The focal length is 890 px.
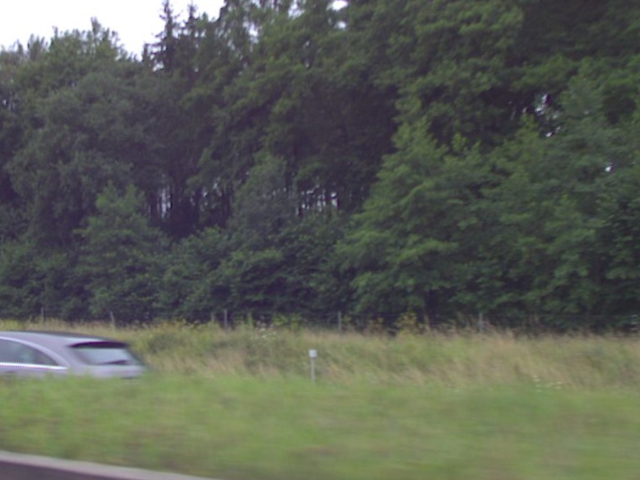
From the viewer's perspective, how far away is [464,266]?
4135cm

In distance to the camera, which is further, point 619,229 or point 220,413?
point 619,229

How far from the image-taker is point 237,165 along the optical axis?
5294cm

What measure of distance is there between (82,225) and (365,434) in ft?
164

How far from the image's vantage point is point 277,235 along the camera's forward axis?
45624 millimetres

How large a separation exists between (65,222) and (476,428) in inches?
2119

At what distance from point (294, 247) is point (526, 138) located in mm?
10767

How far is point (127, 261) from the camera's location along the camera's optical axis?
4838cm

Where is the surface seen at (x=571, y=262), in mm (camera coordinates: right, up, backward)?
(9125, -929, -36414)

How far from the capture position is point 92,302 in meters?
49.8

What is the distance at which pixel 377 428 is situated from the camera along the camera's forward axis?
4.10 meters

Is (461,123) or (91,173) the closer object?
(461,123)

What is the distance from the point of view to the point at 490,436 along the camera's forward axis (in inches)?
153

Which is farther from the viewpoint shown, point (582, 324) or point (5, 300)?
point (5, 300)

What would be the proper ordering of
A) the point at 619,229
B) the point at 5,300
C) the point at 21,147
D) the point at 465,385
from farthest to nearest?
the point at 21,147 > the point at 5,300 > the point at 619,229 > the point at 465,385

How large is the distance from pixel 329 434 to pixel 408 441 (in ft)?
1.06

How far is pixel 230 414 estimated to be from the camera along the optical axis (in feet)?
15.0

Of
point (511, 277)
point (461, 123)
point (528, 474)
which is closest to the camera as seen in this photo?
point (528, 474)

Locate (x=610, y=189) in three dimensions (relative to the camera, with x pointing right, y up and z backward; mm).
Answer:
(9913, 1654, -34883)

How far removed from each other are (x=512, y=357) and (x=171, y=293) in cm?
2346

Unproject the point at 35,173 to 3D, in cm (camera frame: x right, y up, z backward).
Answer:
(-1884, 445, -5763)

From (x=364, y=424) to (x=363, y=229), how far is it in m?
39.5

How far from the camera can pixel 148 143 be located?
55279mm
